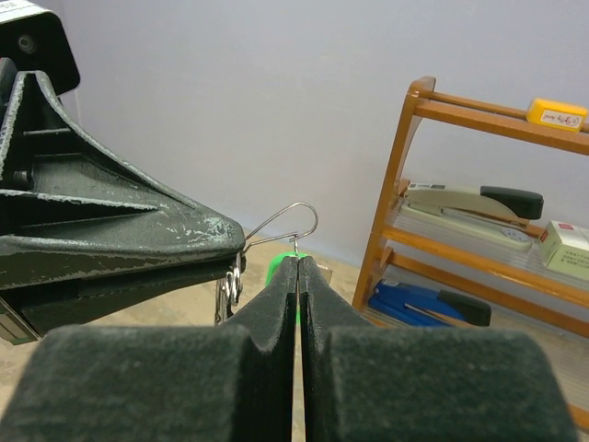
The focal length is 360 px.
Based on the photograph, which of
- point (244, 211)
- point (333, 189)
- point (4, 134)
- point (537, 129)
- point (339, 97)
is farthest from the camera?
point (244, 211)

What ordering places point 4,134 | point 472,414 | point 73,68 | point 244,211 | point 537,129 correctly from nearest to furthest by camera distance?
1. point 472,414
2. point 4,134
3. point 73,68
4. point 537,129
5. point 244,211

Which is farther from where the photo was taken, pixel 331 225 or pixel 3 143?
pixel 331 225

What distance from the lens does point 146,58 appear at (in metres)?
0.625

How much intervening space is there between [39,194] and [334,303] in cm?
10.2

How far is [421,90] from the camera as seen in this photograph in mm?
328

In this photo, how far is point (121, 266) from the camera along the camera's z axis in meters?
0.119

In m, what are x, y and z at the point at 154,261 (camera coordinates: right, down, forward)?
(-0.050, 0.012, 0.122)

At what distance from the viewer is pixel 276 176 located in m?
0.628

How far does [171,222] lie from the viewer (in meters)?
0.132

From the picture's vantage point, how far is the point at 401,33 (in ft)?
1.549

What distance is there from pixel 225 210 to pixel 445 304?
430 millimetres

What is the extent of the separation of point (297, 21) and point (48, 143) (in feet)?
1.520

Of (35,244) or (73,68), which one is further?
(73,68)

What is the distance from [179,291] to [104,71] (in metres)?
0.462

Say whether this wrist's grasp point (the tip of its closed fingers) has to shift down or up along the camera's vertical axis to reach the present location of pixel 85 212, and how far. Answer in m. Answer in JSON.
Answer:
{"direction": "up", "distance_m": 0.021}

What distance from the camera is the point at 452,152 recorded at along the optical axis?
510 millimetres

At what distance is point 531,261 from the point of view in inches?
15.21

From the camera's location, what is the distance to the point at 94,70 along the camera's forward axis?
26.62 inches

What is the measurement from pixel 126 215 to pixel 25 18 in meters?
0.127

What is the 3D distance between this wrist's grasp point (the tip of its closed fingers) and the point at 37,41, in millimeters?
173

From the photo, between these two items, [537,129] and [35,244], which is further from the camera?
[537,129]

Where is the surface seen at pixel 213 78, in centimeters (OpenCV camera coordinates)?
(-14.4, -24.4, 59.6)

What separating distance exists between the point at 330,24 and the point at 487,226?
34.1 cm

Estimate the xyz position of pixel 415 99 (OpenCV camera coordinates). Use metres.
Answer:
(0.102, -0.112, 0.320)

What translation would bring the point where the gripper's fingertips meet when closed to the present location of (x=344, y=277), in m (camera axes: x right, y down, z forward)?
(0.071, 0.066, 0.426)

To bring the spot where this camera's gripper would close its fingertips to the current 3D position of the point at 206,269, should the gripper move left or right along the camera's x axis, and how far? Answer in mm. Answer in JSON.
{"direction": "left", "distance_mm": 34}
